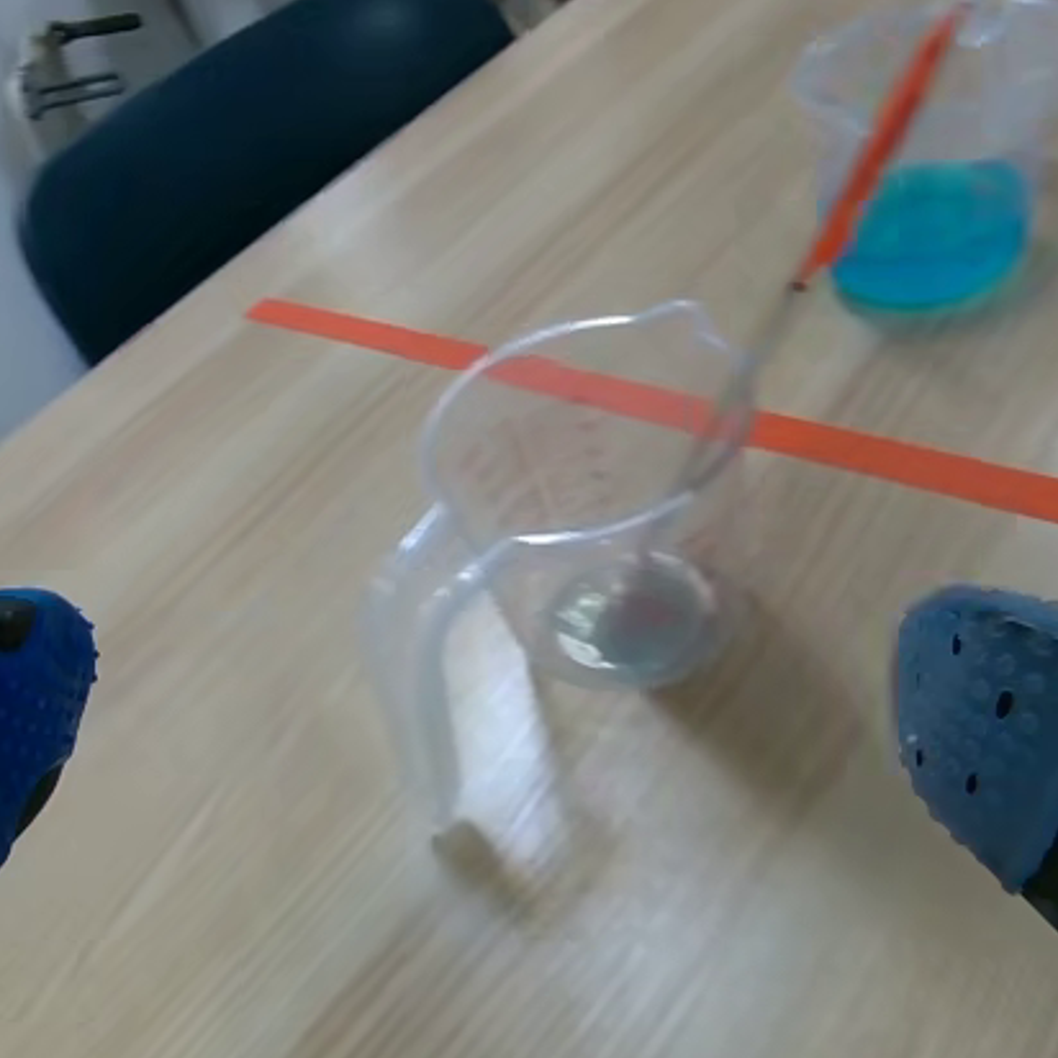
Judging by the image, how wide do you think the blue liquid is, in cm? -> around 6.4 cm
